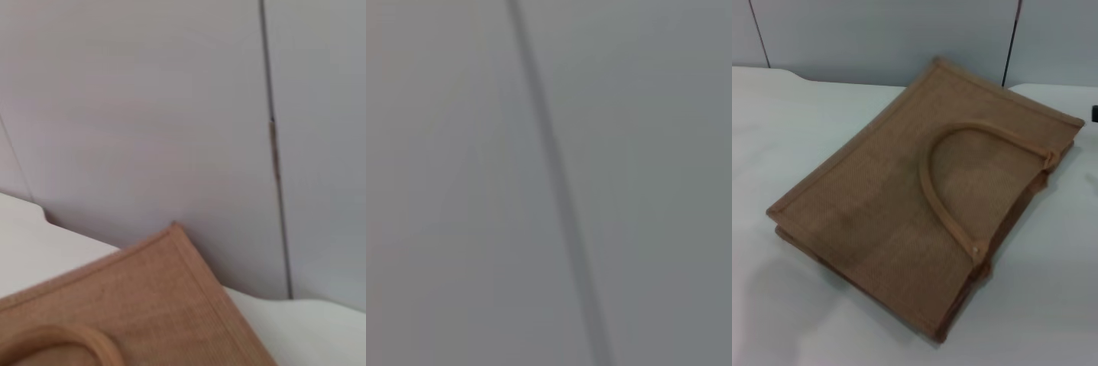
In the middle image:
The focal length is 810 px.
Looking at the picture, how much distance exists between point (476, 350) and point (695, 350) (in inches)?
4.61

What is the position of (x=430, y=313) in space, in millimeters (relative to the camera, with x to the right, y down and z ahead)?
(-37, 42, 264)

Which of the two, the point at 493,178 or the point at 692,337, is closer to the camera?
the point at 493,178

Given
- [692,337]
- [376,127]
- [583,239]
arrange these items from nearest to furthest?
[376,127], [583,239], [692,337]

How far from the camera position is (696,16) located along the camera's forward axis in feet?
1.082

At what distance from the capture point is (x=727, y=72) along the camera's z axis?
346 millimetres

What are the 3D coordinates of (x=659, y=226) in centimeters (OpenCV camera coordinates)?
(4.5, 1.8, 32.9)

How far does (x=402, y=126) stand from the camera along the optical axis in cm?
25.1

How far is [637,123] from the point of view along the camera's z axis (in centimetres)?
31.5

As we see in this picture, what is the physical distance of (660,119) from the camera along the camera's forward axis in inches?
12.72

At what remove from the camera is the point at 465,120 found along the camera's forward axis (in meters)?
0.265

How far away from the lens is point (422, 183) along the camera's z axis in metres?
0.257

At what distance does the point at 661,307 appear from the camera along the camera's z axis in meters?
0.334

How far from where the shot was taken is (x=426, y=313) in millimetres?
263

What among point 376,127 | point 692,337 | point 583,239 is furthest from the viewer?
point 692,337

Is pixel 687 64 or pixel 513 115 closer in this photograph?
pixel 513 115

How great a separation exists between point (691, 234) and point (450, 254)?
4.69 inches

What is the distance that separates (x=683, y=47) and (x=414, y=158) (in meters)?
0.128

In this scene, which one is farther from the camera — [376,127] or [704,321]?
[704,321]

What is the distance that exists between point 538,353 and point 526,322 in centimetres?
1.4

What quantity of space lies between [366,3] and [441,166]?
0.053 m

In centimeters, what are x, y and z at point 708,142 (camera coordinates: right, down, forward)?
(6.8, -1.8, 34.3)
